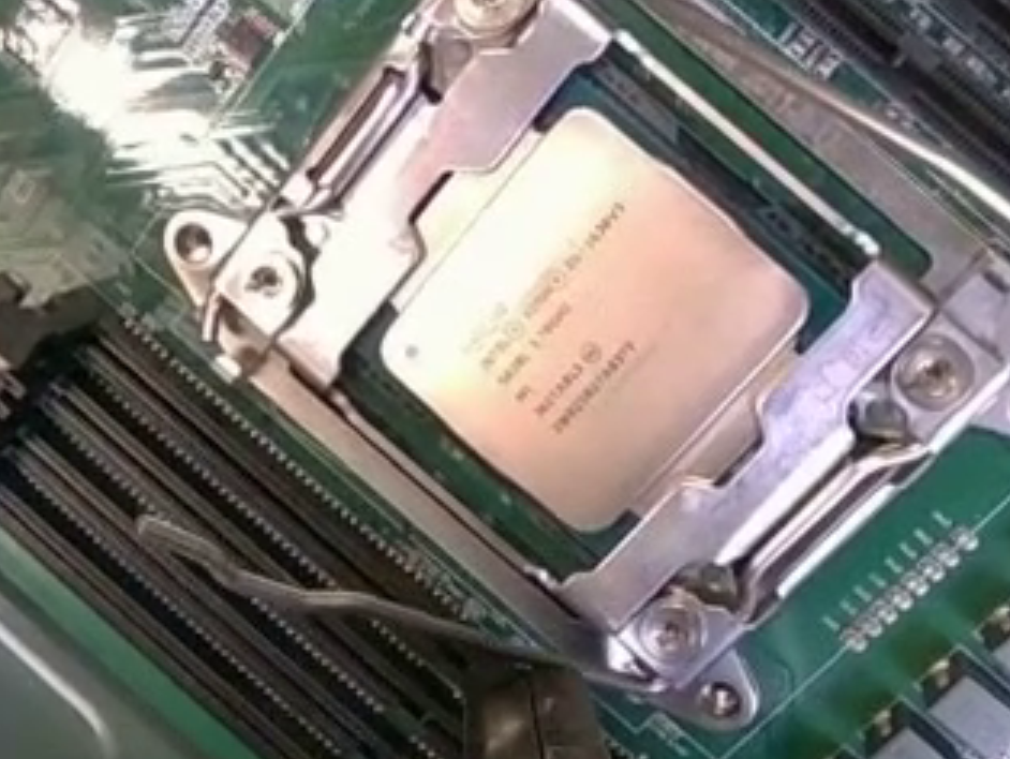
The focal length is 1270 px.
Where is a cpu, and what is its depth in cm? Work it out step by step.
Location: (593, 355)
Edges: (474, 448), (705, 197)
Apparent span = sqrt((705 - 474)^2 + (448 - 197)^2) = 341 px
True span: about 4.3 cm
Distance from the camera = focal length * true span / apparent span = 1270 * 4.3 / 341 = 16.0 cm
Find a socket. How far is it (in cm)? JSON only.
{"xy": [937, 384], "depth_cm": 15.0}
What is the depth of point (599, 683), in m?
0.174
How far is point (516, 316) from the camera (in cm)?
15.8
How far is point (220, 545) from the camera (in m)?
0.183
